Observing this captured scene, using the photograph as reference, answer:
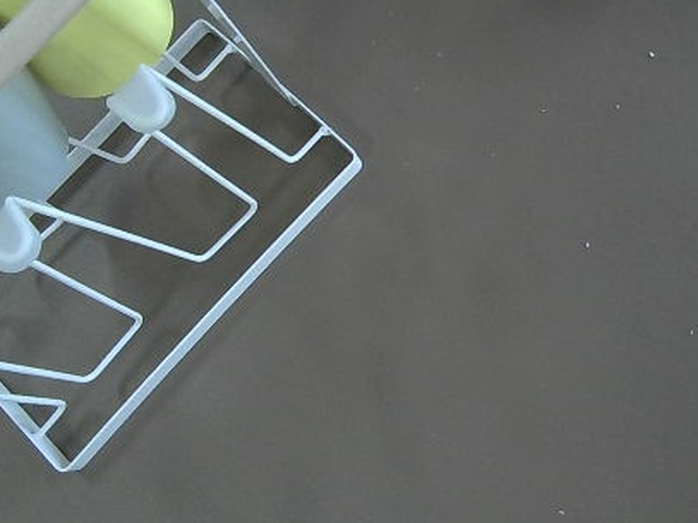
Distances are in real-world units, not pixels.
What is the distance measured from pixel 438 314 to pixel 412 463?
0.249 ft

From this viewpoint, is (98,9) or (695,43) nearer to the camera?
(98,9)

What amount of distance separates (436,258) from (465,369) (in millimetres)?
60

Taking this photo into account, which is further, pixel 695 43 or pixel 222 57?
pixel 222 57

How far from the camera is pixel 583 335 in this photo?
15.59 inches

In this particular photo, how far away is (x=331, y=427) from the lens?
41.6 centimetres

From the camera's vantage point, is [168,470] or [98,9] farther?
[168,470]

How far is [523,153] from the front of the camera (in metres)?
0.420

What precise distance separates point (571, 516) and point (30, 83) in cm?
31.9

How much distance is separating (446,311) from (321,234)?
3.18 inches

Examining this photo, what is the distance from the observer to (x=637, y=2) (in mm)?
421

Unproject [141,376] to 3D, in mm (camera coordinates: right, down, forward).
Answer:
(-111, 62, 444)

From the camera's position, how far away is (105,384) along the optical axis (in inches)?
17.61

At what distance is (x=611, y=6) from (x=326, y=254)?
0.208 m

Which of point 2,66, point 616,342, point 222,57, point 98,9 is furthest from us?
point 222,57

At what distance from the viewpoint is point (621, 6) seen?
42.3 cm

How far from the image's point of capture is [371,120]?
17.42 inches

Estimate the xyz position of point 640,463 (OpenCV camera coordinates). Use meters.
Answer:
(0.141, 0.098, 0.379)

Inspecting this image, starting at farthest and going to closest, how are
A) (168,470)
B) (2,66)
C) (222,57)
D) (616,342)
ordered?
(222,57)
(168,470)
(616,342)
(2,66)

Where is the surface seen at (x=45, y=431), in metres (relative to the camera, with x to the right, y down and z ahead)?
(-0.160, 0.090, 0.442)

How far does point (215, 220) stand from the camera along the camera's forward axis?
45.1 cm

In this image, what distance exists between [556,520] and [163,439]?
20.6 cm

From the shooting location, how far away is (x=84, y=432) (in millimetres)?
445
